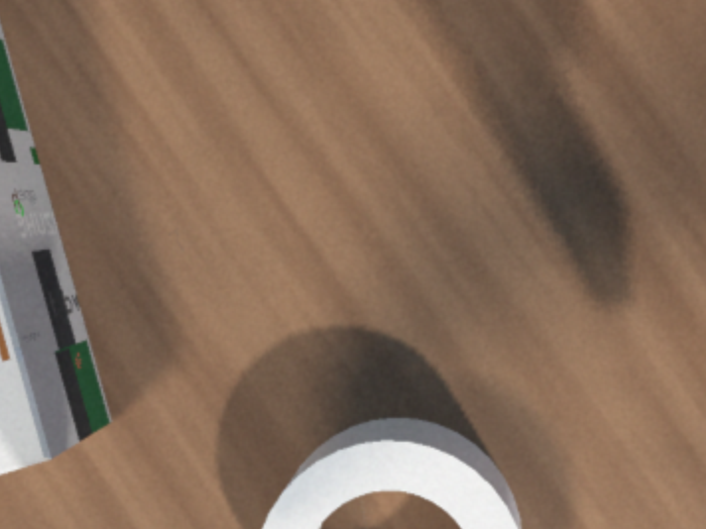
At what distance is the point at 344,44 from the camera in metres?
0.201

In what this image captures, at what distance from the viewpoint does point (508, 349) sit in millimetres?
201

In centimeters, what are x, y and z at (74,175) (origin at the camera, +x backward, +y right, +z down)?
(-21.0, -5.6, -1.8)

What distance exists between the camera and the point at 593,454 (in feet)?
0.657

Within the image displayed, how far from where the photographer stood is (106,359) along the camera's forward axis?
0.694 ft

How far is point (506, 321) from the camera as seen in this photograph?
7.90 inches

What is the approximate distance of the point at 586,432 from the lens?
20.0 centimetres

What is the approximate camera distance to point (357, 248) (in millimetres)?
203

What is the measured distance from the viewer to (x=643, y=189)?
0.640 feet

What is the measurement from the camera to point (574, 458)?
201mm
